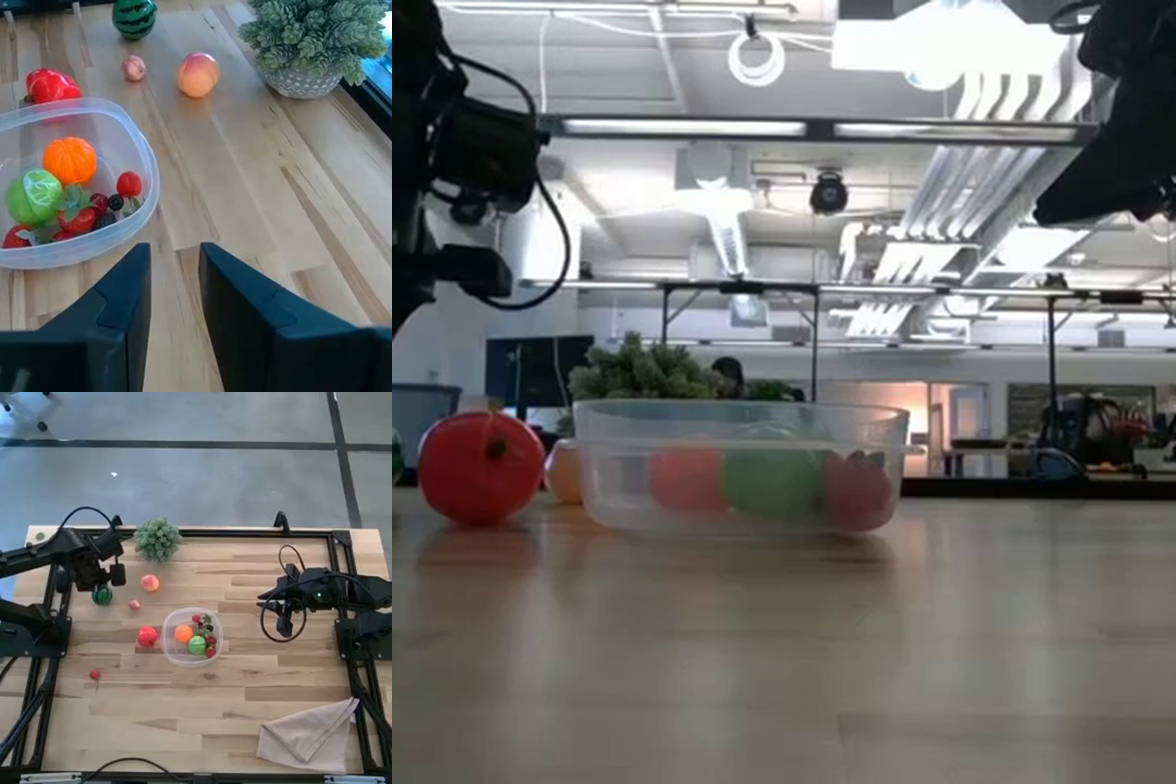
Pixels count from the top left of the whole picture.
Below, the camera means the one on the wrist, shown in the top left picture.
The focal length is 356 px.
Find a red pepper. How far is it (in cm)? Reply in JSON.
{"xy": [50, 85], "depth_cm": 38.9}
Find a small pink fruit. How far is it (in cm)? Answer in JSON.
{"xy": [134, 67], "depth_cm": 45.3}
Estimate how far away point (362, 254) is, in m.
0.315
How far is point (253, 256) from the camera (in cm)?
31.4
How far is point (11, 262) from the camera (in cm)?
27.7
